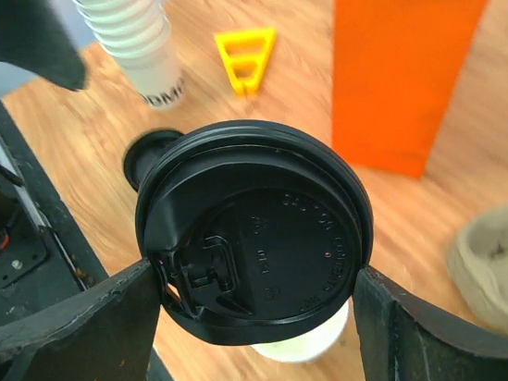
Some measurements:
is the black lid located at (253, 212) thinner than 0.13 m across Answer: yes
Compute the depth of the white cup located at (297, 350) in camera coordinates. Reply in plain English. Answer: Depth: 0.301 m.
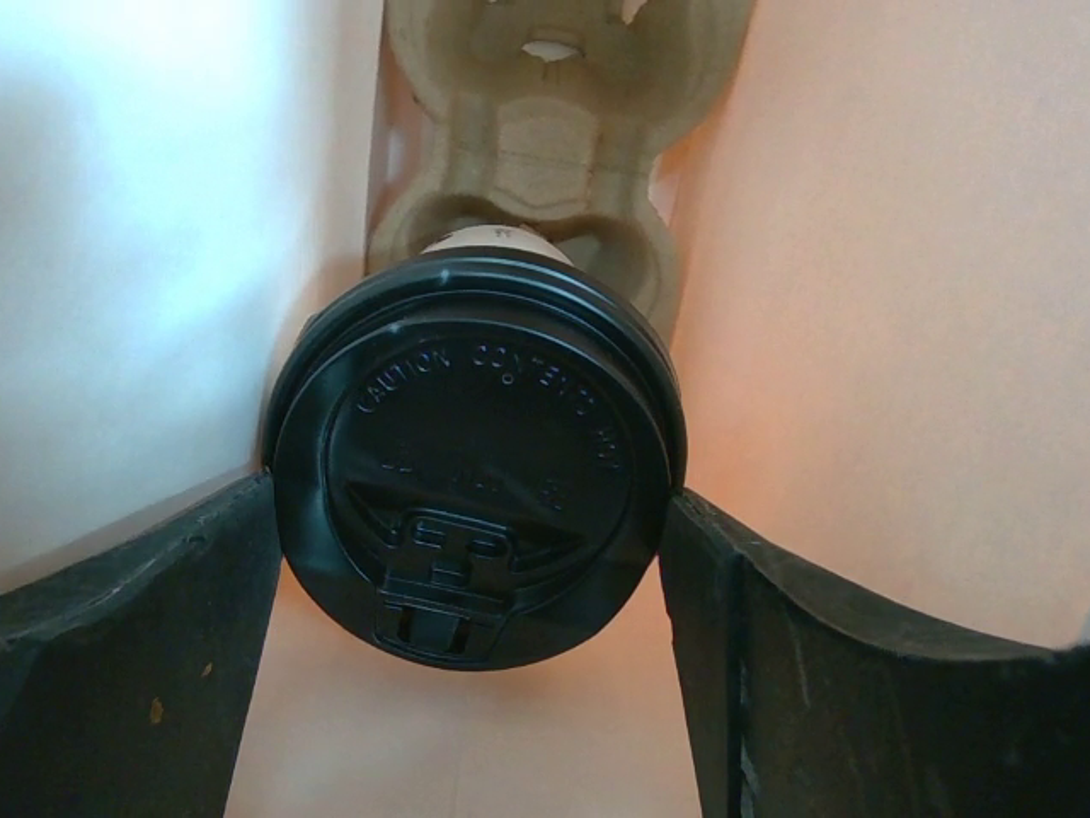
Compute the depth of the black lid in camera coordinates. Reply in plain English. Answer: Depth: 0.126 m.
